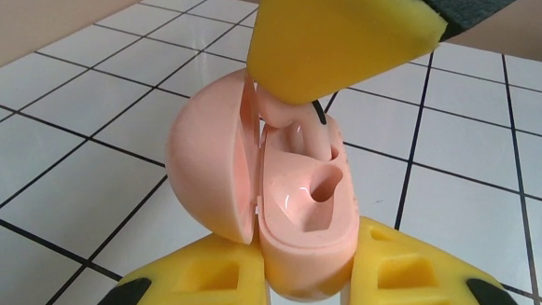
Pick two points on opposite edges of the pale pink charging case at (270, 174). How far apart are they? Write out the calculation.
True size ≈ 4.4 cm
Opposite edges: (189, 101), (355, 251)
Size in the image = √((355 − 189)² + (251 − 101)²) = 224 px
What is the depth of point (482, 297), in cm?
6.0
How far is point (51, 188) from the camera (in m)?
0.31
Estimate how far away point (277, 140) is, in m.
0.09
